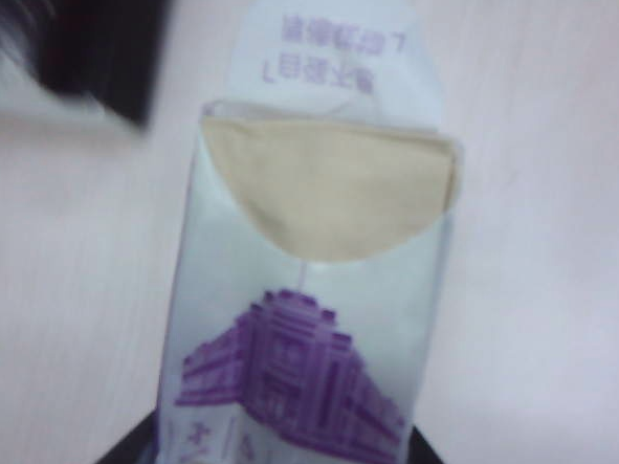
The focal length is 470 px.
deeper object, pixel (601, 422) vs the beige tissue at (332, 197) - Pixel (601, 422).
farthest of the packet at (304, 359) and pixel (461, 92) - Pixel (461, 92).
spatial distance the packet at (304, 359) to the beige tissue at (332, 197) - 30 mm.
